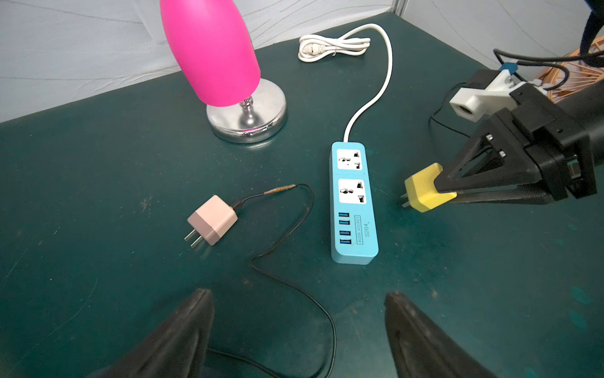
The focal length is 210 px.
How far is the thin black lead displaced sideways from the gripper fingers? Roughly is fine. Right 19 mm
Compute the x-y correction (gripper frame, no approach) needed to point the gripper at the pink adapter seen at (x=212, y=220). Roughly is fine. Left 105 mm, down 63 mm
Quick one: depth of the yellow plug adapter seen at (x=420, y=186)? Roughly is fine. 253 mm
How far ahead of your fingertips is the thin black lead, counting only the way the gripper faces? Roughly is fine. 193 mm
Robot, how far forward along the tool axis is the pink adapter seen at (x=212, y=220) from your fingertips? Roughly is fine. 149 mm
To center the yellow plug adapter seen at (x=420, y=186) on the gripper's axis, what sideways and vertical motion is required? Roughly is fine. Right 145 mm, down 28 mm
